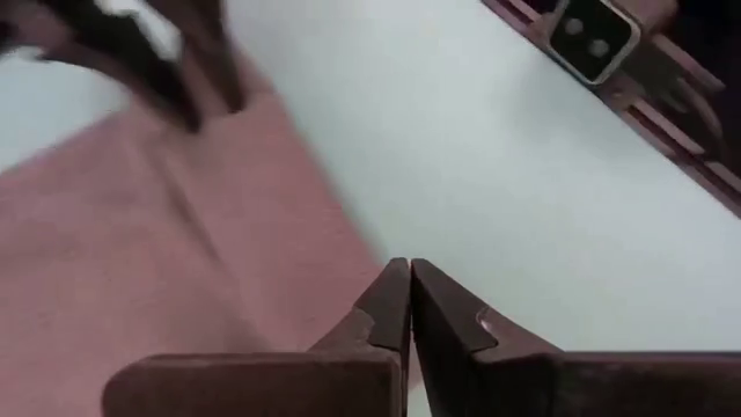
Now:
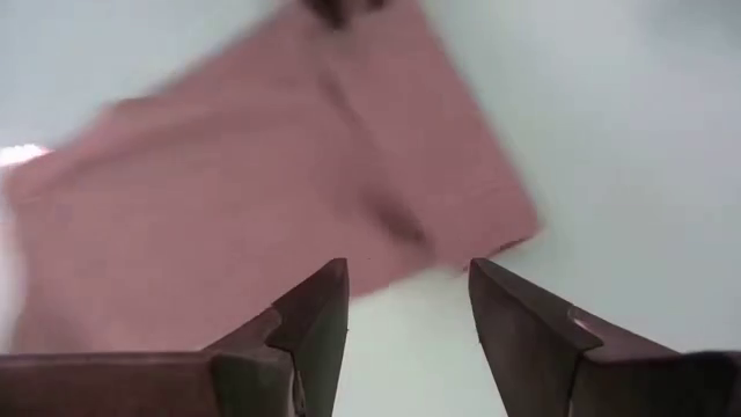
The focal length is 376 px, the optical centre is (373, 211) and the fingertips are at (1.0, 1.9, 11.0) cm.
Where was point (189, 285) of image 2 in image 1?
out of view
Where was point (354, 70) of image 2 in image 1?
[205, 179]
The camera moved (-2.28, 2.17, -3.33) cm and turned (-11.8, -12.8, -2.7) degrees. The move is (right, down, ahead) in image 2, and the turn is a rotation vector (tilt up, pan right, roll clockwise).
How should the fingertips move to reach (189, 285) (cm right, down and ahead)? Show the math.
Match in image 1: out of view, so can't triangulate
Depth by eye ≈ 27.8 cm
Right of the camera = (x - centre x) * depth / focal length = (189 - 373) * 27.8 / 376 = -13.6 cm
Down from the camera = (y - centre y) * depth / focal length = (285 - 211) * 27.8 / 376 = 5.5 cm
From the fingertips = (right, down, depth) - fingertips = (-13.6, 5.5, 27.8) - (1.0, 1.9, 11.0) = (-14.6, 3.6, 16.8) cm
Would closing now pinch that exact spot? no
